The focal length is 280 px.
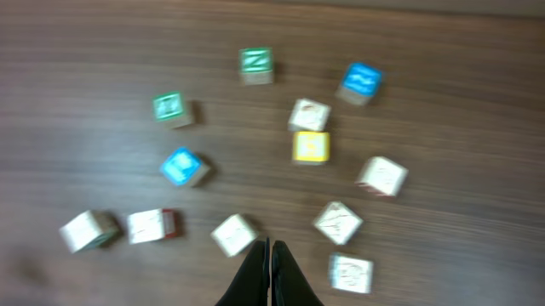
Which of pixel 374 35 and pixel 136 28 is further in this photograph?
pixel 136 28

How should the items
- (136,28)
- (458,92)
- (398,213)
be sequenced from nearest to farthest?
(398,213) < (458,92) < (136,28)

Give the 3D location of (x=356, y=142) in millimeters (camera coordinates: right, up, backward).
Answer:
(97, 11, -310)

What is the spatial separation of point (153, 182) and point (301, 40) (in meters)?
0.25

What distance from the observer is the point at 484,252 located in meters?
0.28

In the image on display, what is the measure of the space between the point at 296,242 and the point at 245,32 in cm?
26.1

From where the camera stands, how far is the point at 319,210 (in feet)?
0.98

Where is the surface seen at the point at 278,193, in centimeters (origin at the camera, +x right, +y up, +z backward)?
(0.9, -4.5, -30.4)

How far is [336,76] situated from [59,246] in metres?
0.37

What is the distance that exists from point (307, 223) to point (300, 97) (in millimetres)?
144

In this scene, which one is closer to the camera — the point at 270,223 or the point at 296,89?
the point at 270,223

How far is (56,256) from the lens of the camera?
30.2 cm

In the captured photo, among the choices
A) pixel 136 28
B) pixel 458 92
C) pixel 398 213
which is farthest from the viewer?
pixel 136 28

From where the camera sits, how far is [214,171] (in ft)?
1.03

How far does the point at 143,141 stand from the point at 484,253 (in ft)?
1.28

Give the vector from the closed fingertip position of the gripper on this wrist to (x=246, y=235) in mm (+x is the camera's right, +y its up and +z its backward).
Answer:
(-22, -46, -173)

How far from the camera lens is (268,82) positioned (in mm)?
323

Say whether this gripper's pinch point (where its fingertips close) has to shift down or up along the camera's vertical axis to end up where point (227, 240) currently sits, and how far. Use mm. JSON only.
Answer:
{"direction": "down", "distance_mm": 52}

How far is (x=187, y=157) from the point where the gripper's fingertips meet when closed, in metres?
0.21

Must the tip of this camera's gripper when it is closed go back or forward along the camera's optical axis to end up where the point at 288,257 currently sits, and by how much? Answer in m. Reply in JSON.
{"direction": "back", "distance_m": 0.017}

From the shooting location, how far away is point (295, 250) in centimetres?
29.1

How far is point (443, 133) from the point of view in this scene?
1.008 ft

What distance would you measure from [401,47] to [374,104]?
83 millimetres

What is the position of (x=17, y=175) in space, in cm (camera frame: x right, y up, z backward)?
(-30.1, -2.8, -32.6)

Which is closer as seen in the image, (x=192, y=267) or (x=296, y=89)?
(x=192, y=267)

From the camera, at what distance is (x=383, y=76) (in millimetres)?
325

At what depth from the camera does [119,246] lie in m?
0.30
